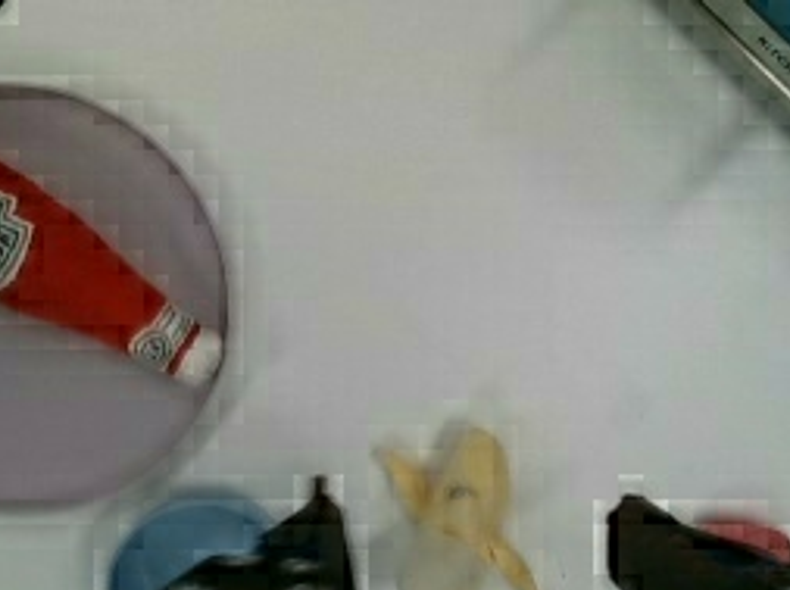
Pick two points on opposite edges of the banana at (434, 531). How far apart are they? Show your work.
Actual size ≈ 6.8 cm
Edges: (394, 541), (506, 514)
Size in the image = sqrt((506 - 394)^2 + (541 - 514)^2) = 115 px
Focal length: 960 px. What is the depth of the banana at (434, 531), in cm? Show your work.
Distance = focal length * actual size / size in the image = 960 * 6.8 / 115 = 56.8 cm
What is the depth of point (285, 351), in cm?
57.0
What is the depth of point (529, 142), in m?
0.580
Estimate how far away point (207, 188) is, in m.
0.572
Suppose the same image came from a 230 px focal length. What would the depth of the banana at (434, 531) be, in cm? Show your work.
Distance = focal length * actual size / size in the image = 230 * 6.8 / 115 = 13.6 cm
